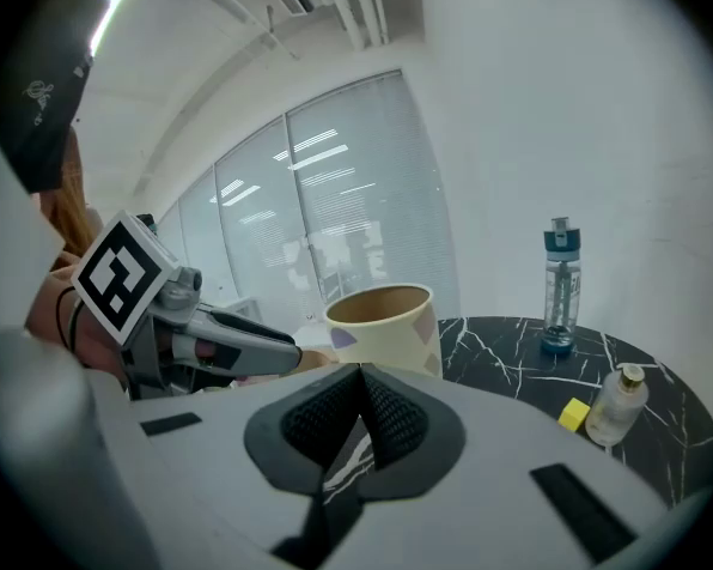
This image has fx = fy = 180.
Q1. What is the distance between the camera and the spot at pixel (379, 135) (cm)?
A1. 108.8 centimeters

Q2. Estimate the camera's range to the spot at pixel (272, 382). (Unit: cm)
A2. 7.7 centimeters

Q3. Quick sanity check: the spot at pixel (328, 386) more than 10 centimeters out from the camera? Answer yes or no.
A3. no

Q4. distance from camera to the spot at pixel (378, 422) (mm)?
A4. 80 millimeters

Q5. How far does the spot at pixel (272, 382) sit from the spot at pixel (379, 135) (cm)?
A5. 154.0 centimeters

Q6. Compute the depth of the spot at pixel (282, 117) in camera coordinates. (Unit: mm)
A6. 1224 millimeters

